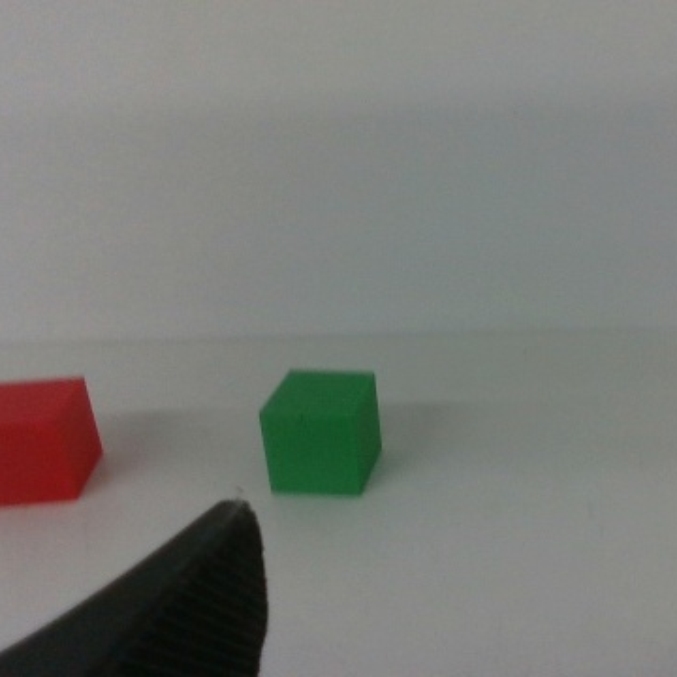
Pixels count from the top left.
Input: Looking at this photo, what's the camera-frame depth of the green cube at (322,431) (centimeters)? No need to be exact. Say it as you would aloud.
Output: Forty-five centimetres.
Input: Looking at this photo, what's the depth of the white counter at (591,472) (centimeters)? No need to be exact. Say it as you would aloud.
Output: Forty-seven centimetres.
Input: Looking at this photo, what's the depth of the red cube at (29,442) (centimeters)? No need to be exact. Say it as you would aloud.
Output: Forty-five centimetres.
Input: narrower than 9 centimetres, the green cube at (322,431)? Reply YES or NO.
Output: YES.
